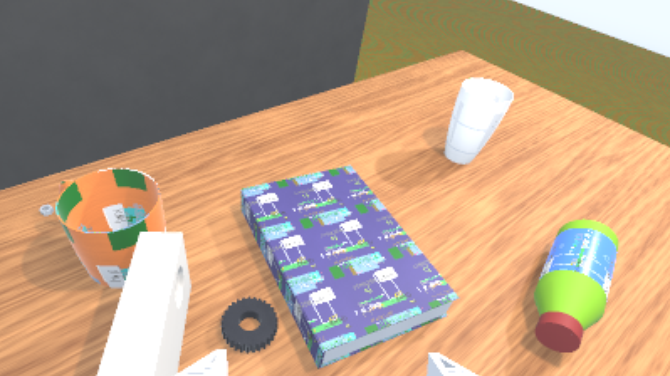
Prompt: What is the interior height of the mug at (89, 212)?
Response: 6.6 centimetres

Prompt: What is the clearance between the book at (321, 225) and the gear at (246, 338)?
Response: 1.4 centimetres

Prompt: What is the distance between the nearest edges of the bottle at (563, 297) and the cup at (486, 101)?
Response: 13.1 centimetres

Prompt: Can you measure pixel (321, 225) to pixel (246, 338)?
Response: 12.0 centimetres

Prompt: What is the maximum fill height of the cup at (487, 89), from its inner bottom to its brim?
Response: 8.8 centimetres

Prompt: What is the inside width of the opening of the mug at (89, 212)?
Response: 7.0 centimetres

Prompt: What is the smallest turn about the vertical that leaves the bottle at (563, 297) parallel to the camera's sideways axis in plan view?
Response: 56 degrees

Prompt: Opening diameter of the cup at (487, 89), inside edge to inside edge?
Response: 5.4 centimetres

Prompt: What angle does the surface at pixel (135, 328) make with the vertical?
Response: 90 degrees

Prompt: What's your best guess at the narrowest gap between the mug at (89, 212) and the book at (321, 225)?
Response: 7.5 centimetres

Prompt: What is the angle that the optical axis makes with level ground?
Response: 40 degrees

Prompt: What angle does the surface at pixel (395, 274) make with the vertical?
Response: 90 degrees

